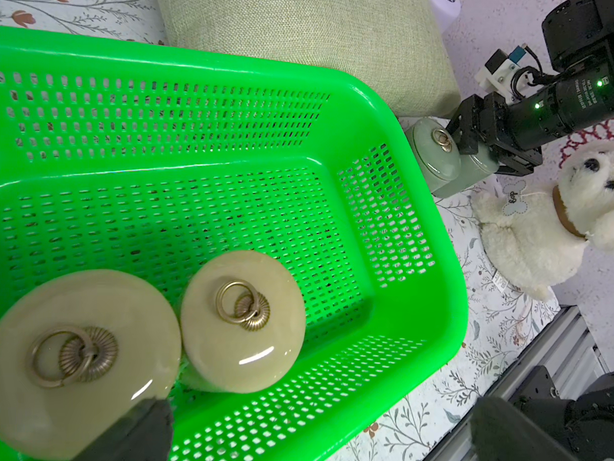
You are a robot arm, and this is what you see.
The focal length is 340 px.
- how much do i slide the jaws over and up or down so they're lined up on the green basket at x=184, y=58
(in cm)
- 10.2 centimetres left and 7.8 centimetres up in the gripper's frame.
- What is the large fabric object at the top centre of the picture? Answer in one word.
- Cushion
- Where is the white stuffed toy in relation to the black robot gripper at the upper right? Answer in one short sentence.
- The white stuffed toy is next to the gripper, just below it in the picture.
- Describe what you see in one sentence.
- A bright green plastic basket holding two round-lidded containers with metal rings sits on a floral cloth, with a cushion, a white plush toy and another robot gripper at a similar container nearby.
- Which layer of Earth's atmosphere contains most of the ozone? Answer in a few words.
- The stratosphere
- By how much should the gripper move forward to bring its tips level with the green basket at x=184, y=58, in cm?
- Around 19.7 centimetres forward.
